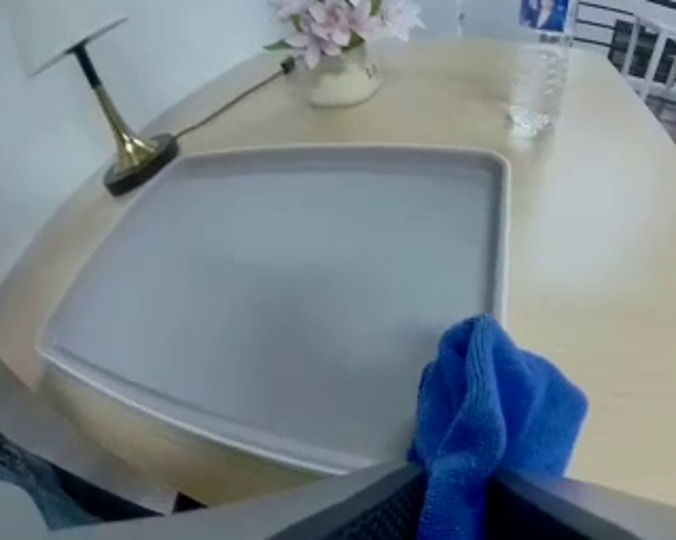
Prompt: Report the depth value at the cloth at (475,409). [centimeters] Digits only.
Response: 8.4

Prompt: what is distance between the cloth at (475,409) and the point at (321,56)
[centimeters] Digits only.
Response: 45.6

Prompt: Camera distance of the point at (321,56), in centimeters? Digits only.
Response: 40.0

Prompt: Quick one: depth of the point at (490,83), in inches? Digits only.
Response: 17.8

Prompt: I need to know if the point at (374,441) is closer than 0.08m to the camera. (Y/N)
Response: N

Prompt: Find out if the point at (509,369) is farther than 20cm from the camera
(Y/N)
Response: N

